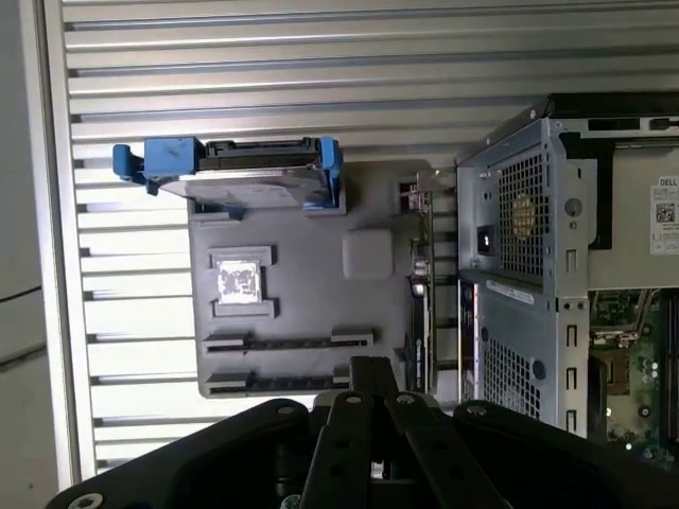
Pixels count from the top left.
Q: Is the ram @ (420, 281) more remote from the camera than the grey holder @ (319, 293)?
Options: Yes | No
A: No
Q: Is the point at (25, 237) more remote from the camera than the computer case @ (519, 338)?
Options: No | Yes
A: Yes
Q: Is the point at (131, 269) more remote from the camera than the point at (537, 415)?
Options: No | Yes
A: Yes
